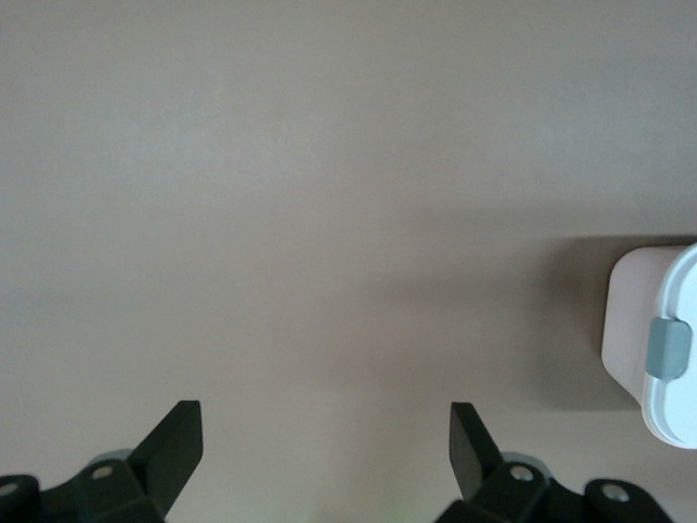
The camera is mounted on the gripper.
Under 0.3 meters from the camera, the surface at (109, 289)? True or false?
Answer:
False
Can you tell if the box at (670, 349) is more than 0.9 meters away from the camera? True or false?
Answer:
False
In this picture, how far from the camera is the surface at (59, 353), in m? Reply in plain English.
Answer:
Looks like 0.600 meters.
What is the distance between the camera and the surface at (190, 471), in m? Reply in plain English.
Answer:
Close to 0.142 meters.
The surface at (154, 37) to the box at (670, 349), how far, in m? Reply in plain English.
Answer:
It comes to 0.688 meters.
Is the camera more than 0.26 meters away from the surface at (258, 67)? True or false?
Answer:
True
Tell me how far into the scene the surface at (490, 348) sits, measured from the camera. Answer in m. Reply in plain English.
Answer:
Looks like 0.596 meters.
